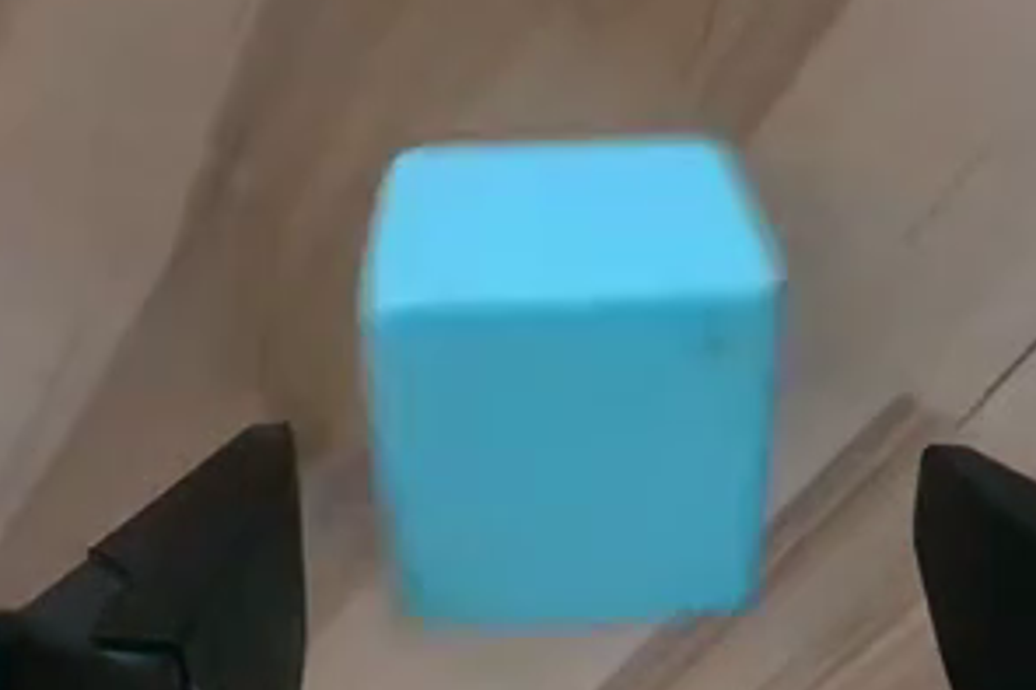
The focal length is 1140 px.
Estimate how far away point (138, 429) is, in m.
0.113
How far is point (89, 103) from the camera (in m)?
0.097
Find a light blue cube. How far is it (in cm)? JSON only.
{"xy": [565, 369], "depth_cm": 8.0}
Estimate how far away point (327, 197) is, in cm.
10.2
